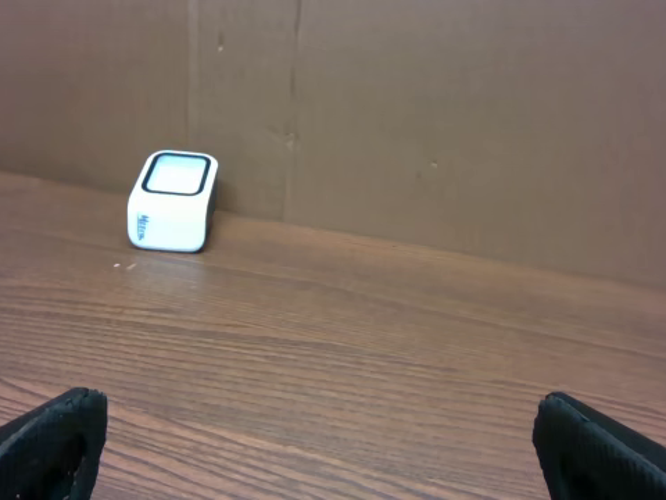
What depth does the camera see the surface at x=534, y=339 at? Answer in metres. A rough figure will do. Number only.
0.46
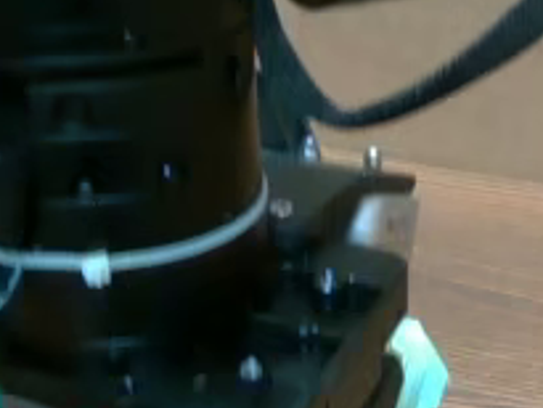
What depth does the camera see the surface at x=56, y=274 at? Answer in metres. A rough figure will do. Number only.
0.15
